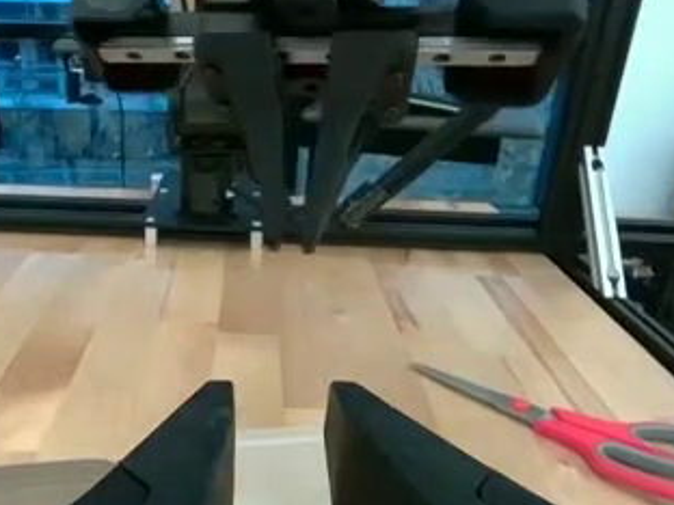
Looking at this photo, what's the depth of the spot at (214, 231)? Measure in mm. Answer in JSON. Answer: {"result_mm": 717}
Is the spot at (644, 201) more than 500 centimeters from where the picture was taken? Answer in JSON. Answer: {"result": false}
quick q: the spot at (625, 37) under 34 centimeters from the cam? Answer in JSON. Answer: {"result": false}
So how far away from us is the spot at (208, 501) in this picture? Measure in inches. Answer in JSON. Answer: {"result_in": 2.7}
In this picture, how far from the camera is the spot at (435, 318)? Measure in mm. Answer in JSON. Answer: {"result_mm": 601}
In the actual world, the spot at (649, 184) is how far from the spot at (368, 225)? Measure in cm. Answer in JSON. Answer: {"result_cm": 297.4}
